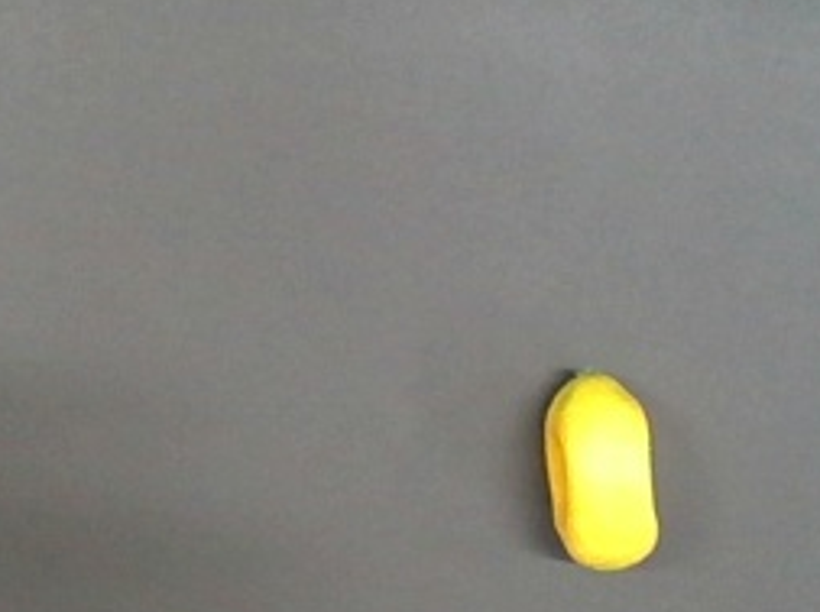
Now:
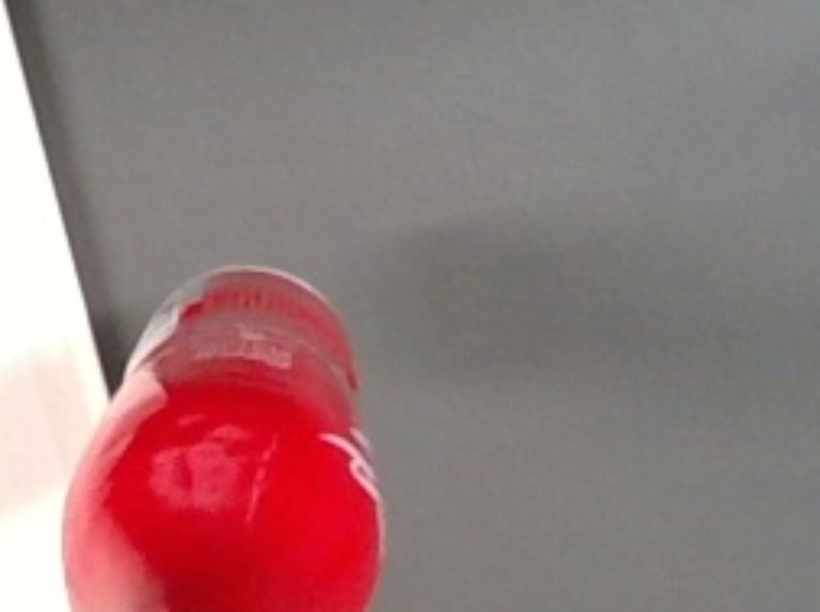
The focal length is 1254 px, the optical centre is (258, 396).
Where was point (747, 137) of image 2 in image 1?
[178, 76]
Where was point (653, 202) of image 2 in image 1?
[98, 98]
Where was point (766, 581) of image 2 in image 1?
[116, 431]
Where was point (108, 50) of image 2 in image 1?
out of view
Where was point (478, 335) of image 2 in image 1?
out of view
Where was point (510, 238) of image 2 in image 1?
out of view
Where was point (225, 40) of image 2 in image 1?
out of view
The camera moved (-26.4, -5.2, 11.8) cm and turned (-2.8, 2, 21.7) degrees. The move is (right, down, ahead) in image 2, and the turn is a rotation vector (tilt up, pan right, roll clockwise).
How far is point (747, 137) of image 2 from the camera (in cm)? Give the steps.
Same point in image 1: (178, 76)
Lens distortion: small
With the camera's turn undone = (178, 76) rotated by (2.8, -2, -21.7) degrees = (7, 71)
Parallax in x = 7 − 747 = -740 px
Pixels from centre = 7 − 258 = -251 px
Depth = (focal length × move right − pixels from centre × move ahead) / parallax = (1254 × (-26.4) − (-251) × 11.8) / (-740) = (-33105.6 − (-2961.8)) / (-740) = -30143.8 / (-740) = 40.7 cm
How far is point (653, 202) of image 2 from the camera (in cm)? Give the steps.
Same point in image 1: (98, 98)
Lens distortion: small
With the camera's turn undone = (98, 98) rotated by (2.8, -2, -21.7) degrees = (-60, 122)
Parallax in x = -60 − 653 = -713 px
Pixels from centre = -60 − 258 = -318 px
Depth = (focal length × move right − pixels from centre × move ahead) / parallax = (1254 × (-26.4) − (-318) × 11.8) / (-713) = (-33105.6 − (-3752.4)) / (-713) = -29353.2 / (-713) = 41.2 cm
